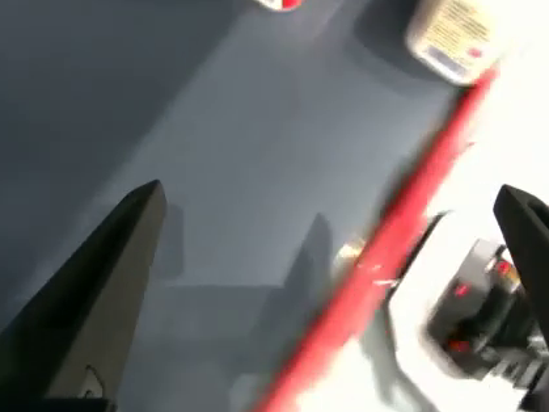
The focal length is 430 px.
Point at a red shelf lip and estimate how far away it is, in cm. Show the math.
Position in the image: (346, 315)
Edges: (363, 251), (396, 273)
Apparent span = sqrt((396 - 363)**2 + (273 - 251)**2) = 40 px
True span ~ 2.3 cm
Distance from the camera = focal length * true span / apparent span = 430 * 2.3 / 40 = 24.7 cm
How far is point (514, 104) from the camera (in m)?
0.274
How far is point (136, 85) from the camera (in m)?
0.263
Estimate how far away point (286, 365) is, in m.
0.239
